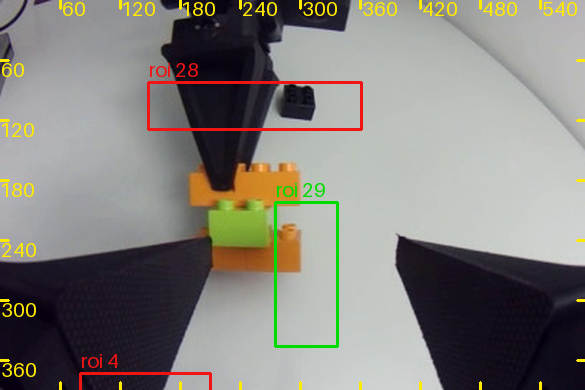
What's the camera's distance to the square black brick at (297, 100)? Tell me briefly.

About 31.8 centimeters.

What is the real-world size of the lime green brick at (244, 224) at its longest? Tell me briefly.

Roughly 3.4 centimeters.

